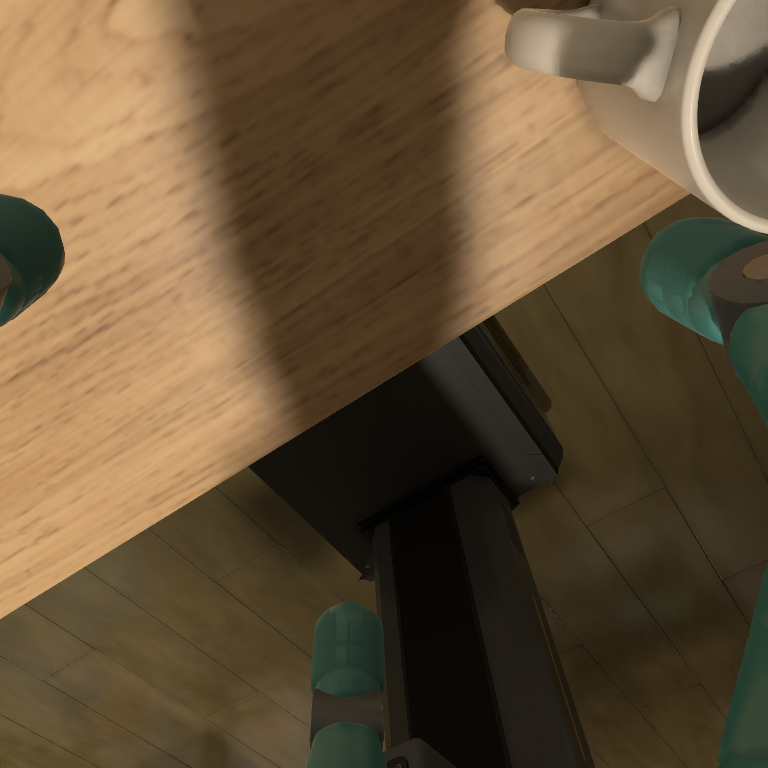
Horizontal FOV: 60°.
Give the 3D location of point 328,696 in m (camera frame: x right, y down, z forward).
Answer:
(-0.013, 0.072, 0.153)

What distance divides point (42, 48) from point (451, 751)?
80.2 centimetres

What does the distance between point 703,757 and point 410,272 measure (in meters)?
2.514

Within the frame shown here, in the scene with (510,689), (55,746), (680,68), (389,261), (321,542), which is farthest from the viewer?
(55,746)

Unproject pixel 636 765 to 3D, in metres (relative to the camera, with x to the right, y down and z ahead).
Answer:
(0.834, 1.260, 2.177)

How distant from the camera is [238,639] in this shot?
1715mm

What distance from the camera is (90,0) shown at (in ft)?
0.731

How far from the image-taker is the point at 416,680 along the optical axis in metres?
0.878

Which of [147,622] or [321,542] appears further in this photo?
[147,622]

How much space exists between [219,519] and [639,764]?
5.534ft

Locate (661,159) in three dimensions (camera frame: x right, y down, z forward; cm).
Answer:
(8.0, -6.5, 19.1)

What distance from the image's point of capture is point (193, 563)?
61.40 inches

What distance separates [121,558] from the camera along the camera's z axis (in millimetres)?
1536

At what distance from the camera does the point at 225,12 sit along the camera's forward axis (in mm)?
227

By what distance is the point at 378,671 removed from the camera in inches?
6.25

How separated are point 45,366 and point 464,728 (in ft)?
2.278

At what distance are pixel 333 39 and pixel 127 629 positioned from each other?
5.692 feet

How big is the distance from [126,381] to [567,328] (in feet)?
3.605

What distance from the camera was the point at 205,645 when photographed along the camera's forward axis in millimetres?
1719

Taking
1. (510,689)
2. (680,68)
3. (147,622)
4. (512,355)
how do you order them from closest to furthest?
(680,68) → (510,689) → (512,355) → (147,622)

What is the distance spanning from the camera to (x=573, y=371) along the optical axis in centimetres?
134.0

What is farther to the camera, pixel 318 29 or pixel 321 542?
pixel 321 542

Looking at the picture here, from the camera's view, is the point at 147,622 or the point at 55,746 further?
the point at 55,746
